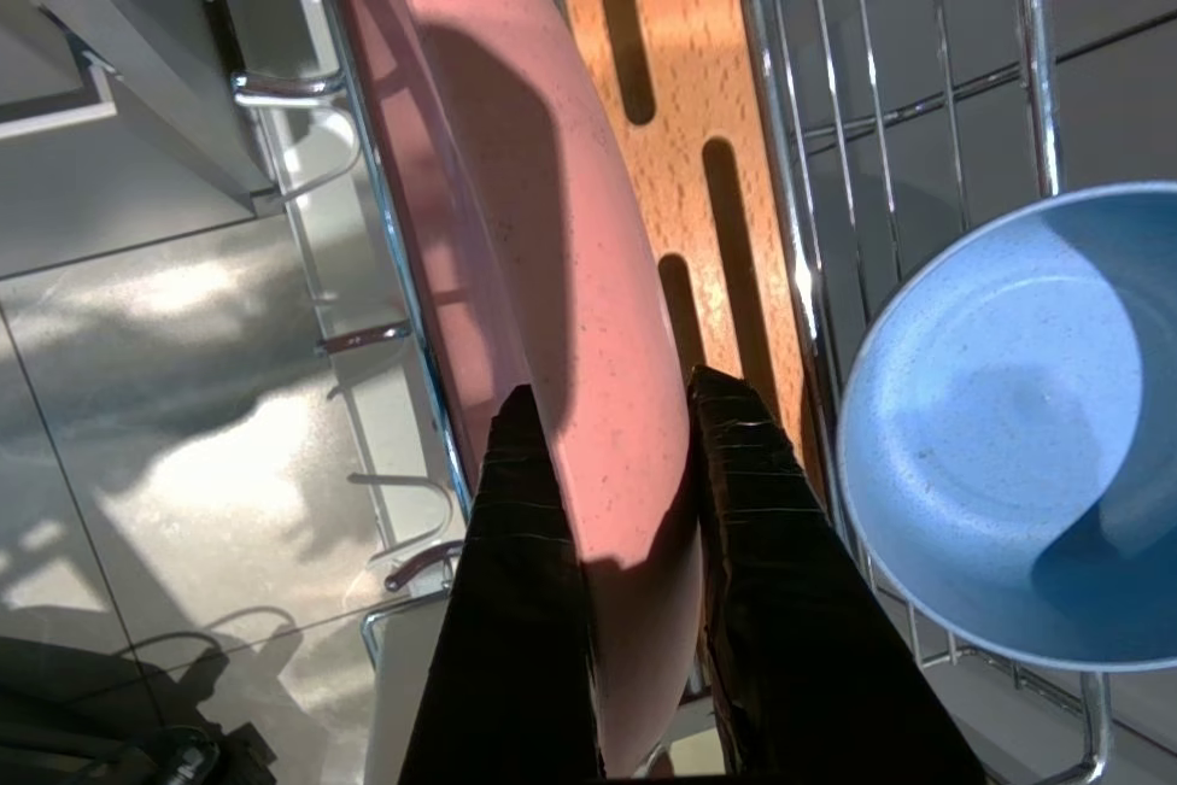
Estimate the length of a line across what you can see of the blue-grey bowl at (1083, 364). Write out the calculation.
True span ~ 11.5 cm
Edge pixels: (1083, 191), (1083, 672)
Span in pixels = 672 - 191 = 481 px
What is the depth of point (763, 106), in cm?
20.8
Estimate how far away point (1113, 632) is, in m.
0.20
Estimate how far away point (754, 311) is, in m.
0.22
